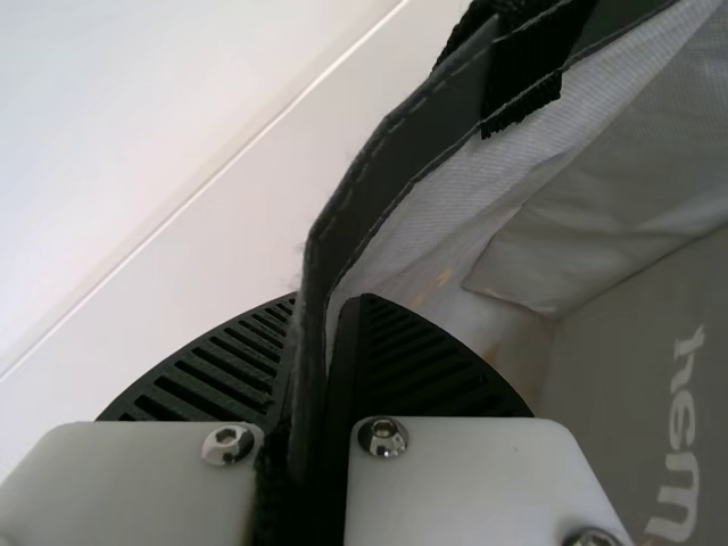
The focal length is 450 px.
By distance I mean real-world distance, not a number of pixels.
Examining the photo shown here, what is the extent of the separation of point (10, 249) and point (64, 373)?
10.7 cm

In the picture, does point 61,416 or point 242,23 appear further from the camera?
point 61,416

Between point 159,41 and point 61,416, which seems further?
point 61,416

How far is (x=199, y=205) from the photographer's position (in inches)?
12.48

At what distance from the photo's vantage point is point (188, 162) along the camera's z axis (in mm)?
330

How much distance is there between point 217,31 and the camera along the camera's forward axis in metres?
0.29

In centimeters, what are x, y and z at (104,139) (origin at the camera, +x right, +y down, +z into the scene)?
(-18.0, -8.8, 30.4)

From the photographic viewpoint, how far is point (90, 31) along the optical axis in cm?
27.0

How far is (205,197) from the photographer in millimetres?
314

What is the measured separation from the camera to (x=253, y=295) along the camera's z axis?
38.6cm

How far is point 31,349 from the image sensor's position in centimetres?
33.5

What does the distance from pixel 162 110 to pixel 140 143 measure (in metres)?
0.03

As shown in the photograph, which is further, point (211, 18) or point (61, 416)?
point (61, 416)

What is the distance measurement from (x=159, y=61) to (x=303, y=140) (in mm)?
106

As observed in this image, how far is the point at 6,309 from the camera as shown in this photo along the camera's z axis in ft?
1.12

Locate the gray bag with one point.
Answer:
(387, 170)

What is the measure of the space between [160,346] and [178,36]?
0.24 metres

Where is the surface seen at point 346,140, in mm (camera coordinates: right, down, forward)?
(-13, -92, 327)
